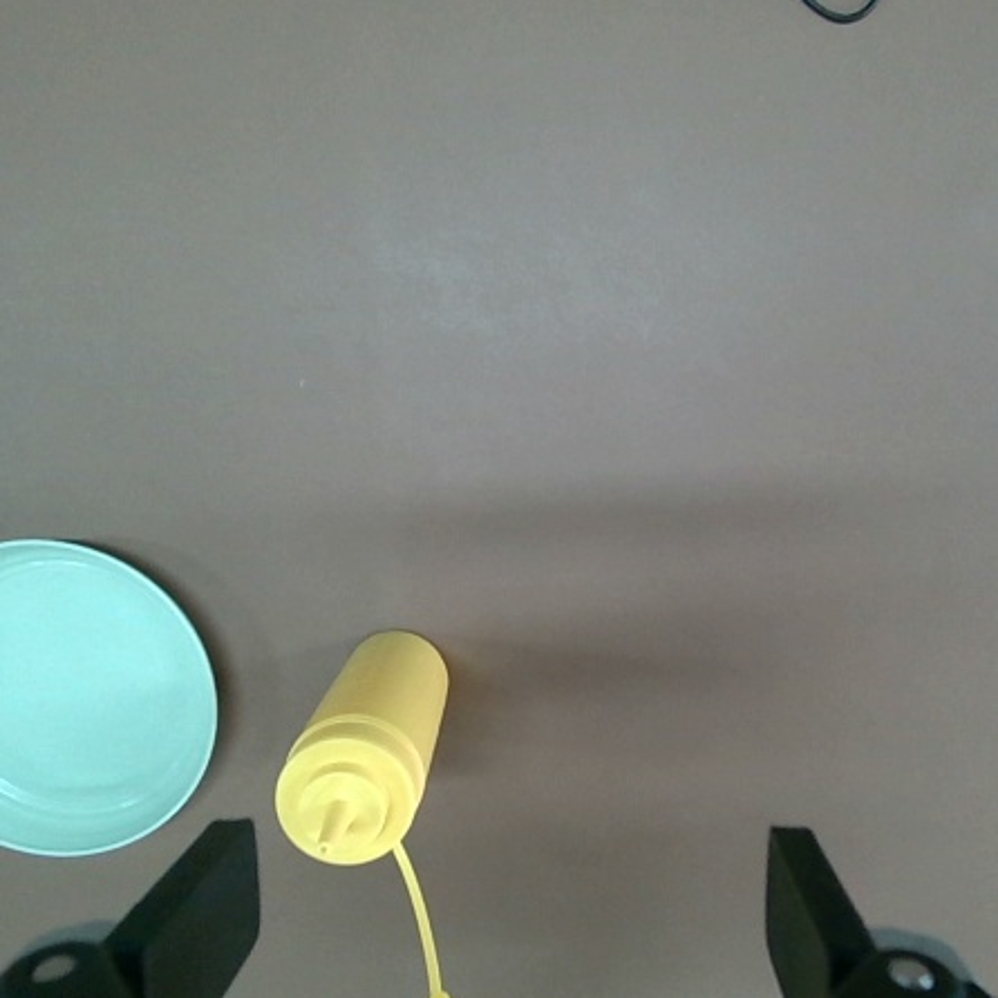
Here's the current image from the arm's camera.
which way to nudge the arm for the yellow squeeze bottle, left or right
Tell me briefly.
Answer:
Left!
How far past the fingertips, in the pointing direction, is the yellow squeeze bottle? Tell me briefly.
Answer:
20.9 centimetres more.
